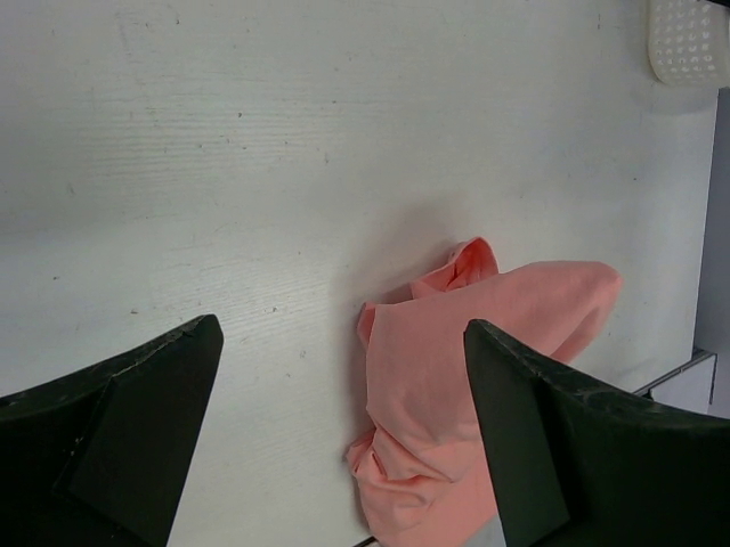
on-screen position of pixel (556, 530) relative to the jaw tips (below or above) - Below.
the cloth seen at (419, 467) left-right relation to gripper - Right.
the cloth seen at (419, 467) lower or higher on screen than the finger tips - Lower.
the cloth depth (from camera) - 36.9 centimetres.
